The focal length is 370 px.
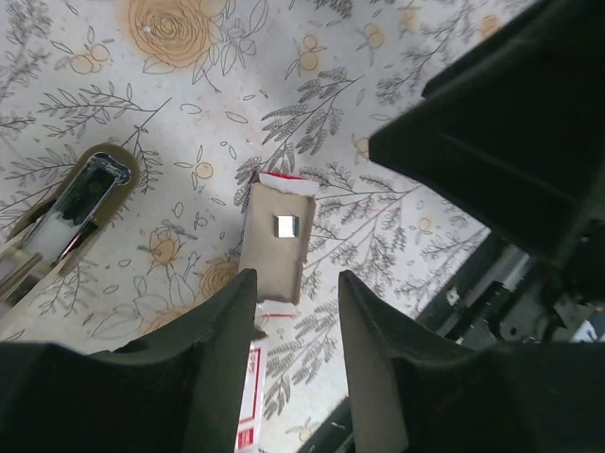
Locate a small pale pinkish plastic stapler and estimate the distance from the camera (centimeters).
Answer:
[83,192], 17.1 centimeters

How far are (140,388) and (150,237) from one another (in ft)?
0.535

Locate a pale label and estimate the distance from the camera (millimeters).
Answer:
(249,408), 206 millimeters

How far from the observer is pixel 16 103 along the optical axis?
0.173 m

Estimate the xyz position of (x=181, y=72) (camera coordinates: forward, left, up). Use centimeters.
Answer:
(19.5, 6.6, 8.5)

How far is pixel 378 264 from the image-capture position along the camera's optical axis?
24.3cm

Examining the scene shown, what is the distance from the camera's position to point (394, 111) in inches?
9.32

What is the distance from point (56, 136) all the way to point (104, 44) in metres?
0.052

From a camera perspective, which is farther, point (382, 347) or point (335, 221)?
point (335, 221)

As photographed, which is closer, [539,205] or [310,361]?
[539,205]

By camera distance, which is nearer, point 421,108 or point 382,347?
point 382,347

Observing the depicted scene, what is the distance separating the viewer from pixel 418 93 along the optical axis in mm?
241

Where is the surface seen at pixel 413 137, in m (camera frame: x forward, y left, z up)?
(0.132, -0.039, 0.034)

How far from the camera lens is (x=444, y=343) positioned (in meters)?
0.078

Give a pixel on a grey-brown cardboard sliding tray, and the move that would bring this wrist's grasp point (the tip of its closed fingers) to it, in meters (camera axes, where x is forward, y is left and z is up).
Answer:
(277, 254), offset (0.071, 0.013, 0.005)

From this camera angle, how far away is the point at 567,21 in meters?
0.079

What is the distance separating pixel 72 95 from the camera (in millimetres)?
180

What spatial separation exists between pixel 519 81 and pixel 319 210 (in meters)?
0.141

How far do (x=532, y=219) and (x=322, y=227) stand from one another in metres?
0.130

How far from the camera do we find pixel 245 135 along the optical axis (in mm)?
208
